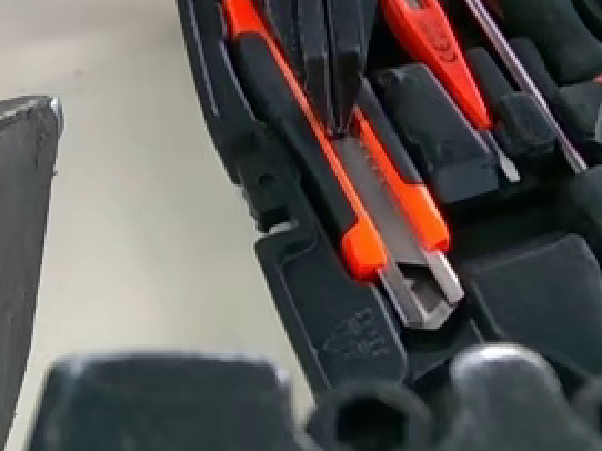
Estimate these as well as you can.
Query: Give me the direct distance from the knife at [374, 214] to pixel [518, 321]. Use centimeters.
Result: roughly 4.6 centimeters
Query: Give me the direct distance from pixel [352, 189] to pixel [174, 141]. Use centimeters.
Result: roughly 6.3 centimeters
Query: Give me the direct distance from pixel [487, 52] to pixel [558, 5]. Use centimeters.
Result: roughly 2.7 centimeters
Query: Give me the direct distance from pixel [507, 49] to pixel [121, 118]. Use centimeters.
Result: roughly 12.4 centimeters
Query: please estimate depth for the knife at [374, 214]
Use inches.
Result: roughly 9.5 inches
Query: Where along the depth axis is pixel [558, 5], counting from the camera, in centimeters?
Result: roughly 27.7 centimeters
